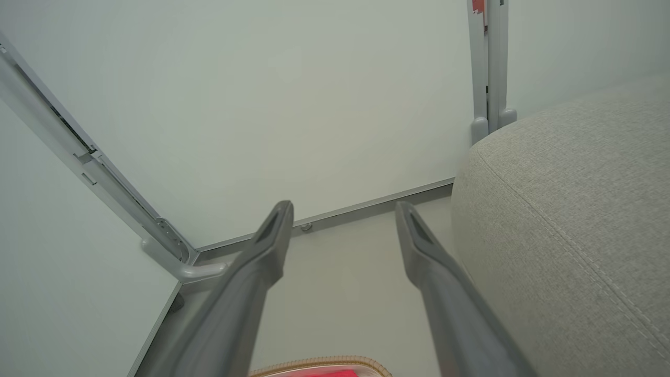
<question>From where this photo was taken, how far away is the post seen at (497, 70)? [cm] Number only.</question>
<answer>57.2</answer>
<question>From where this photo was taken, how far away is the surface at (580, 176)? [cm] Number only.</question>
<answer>25.1</answer>
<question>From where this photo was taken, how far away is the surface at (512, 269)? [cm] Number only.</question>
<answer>28.0</answer>
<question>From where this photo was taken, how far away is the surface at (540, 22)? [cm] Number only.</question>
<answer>51.6</answer>
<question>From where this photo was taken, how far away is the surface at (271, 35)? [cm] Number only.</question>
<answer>53.4</answer>
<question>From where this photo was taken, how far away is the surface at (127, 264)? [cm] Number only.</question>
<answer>63.3</answer>
